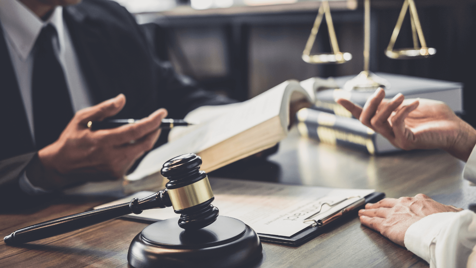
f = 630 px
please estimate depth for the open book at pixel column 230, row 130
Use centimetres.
87.9 centimetres
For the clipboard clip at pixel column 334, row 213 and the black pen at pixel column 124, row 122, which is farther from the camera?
The black pen
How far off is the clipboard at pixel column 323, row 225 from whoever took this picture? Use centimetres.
70.5 centimetres
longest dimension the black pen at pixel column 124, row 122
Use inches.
6.0 inches
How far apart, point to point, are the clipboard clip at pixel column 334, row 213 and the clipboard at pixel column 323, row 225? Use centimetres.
2.4 centimetres
